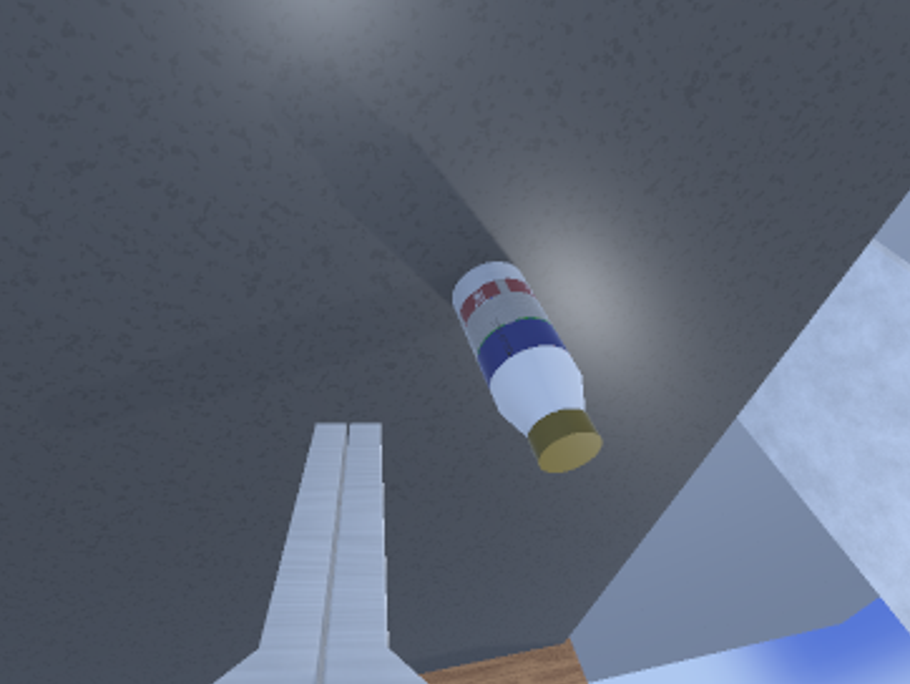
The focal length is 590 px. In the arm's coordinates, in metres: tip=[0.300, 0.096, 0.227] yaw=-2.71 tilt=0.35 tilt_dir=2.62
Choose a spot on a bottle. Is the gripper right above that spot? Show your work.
Bottle: at (526, 365)
Going straight down, the gripper lands at: (290, 126)
Offset right in the image ≈ 0.093 m
Offset up in the image ≈ -0.094 m
Image right, in the arm's axes = (cos(yaw), sin(yaw)) = (cos(-2.71), sin(-2.71)) = (-0.908, -0.418)
Image up, in the arm's axes = (-sin(yaw), cos(yaw)) = (0.418, -0.908)
Move = offset right × image right + offset up × image up = 0.093 × (-0.908, -0.418) + (-0.094) × (0.418, -0.908) = (-0.124, 0.046) m
New position = tip + move = (0.300, 0.096) + (-0.124, 0.046) = (0.176, 0.142) m
Distance to move = √((-0.124)² + 0.046²) = 0.132 m
Lined up (within 0.02 m)? 0.132 ≥ 0.02, so no
